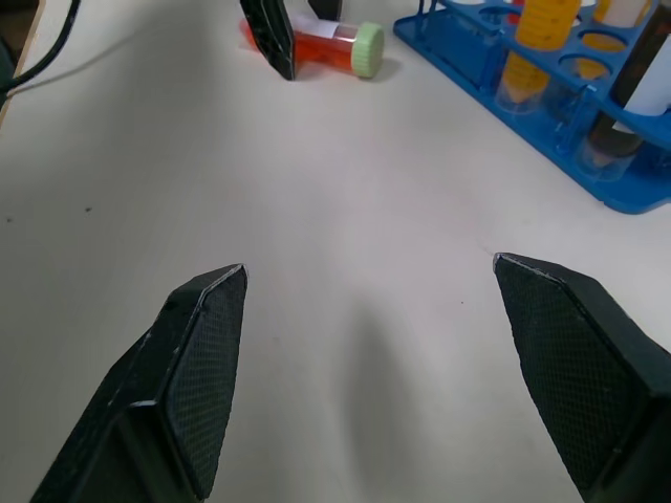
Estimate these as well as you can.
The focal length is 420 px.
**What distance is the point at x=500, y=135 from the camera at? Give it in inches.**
roughly 10.2 inches

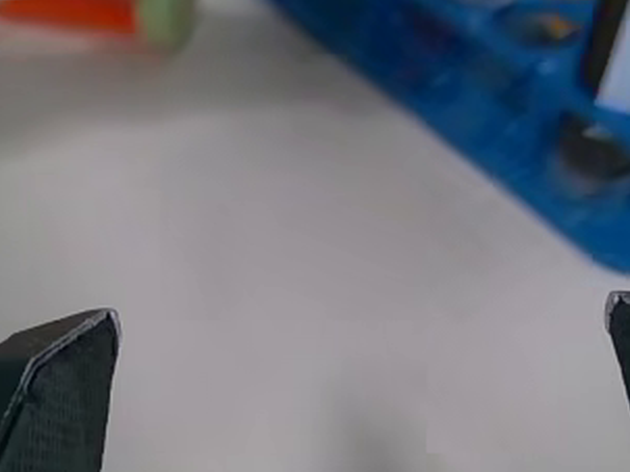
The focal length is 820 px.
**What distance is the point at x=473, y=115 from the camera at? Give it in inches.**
roughly 11.0 inches

